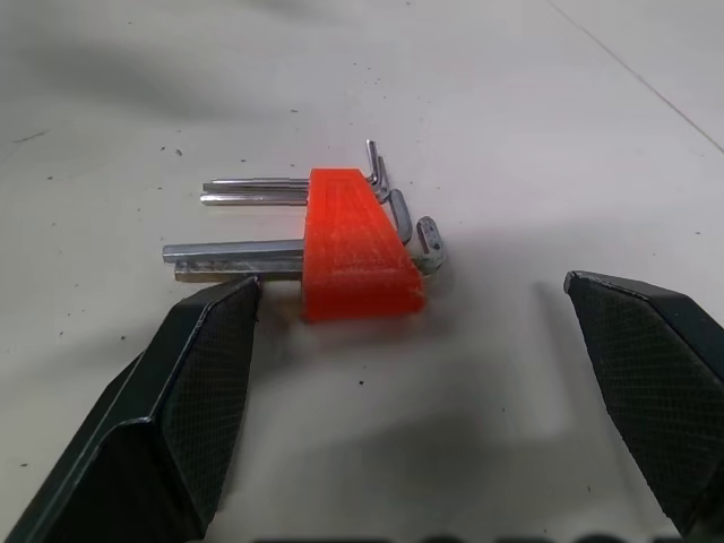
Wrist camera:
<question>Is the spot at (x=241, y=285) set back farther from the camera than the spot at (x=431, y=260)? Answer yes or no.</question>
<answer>No.</answer>
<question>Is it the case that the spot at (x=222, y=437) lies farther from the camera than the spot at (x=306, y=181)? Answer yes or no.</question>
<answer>No.</answer>
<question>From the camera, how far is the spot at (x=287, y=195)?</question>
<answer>Its depth is about 12.1 centimetres.</answer>
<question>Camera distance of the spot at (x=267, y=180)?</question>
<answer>The spot at (x=267, y=180) sits about 12.3 centimetres away.</answer>
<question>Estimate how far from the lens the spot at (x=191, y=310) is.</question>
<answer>Approximately 7.3 centimetres.</answer>
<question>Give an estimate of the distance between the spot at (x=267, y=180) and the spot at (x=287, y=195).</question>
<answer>Straight line: 0.7 centimetres.</answer>
